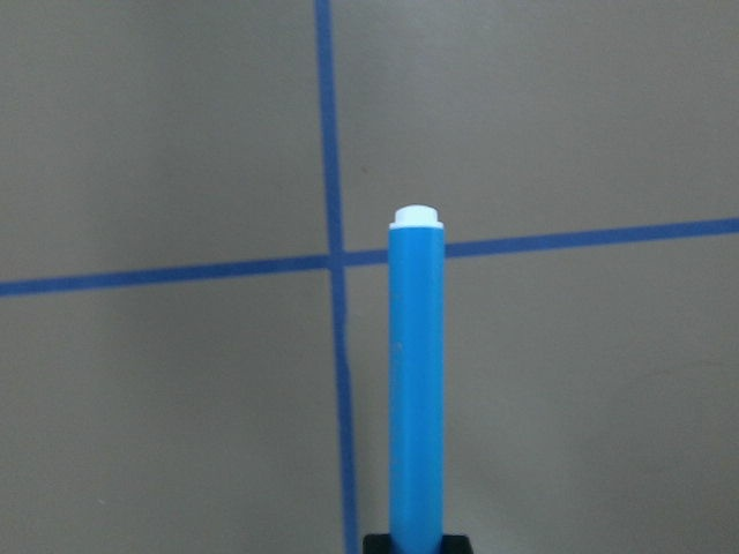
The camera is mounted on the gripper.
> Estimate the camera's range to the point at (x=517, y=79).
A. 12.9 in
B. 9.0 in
A. 12.9 in
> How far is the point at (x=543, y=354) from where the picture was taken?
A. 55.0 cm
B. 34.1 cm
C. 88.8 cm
B. 34.1 cm
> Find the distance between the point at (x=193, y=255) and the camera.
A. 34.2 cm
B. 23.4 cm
A. 34.2 cm
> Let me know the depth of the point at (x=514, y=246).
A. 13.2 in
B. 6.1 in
A. 13.2 in
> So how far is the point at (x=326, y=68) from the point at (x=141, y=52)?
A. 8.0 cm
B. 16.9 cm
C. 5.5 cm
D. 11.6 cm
D. 11.6 cm
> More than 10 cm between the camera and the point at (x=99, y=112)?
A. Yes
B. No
A. Yes
